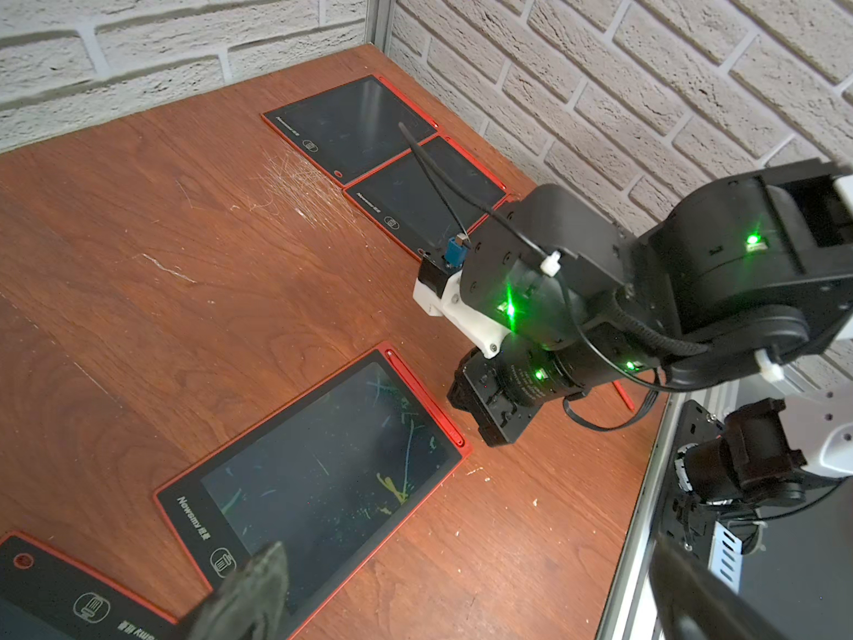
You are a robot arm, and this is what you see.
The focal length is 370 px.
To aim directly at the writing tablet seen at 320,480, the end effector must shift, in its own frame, down.
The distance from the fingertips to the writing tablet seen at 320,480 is 26.5 cm.
